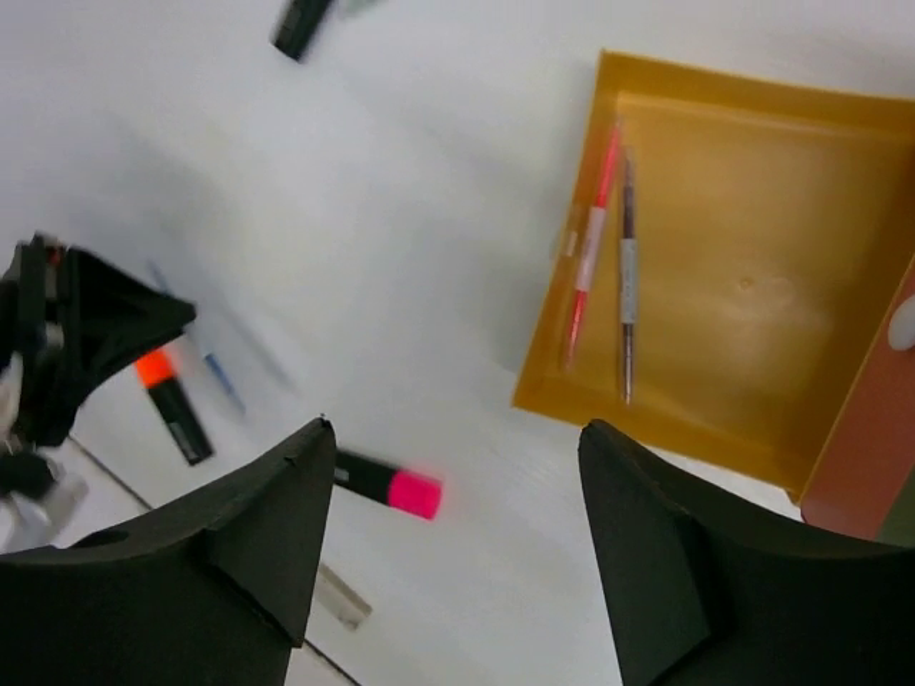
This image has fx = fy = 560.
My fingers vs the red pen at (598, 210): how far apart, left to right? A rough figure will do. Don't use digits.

Right by eight centimetres

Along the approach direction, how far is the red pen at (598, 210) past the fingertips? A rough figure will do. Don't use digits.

Nineteen centimetres

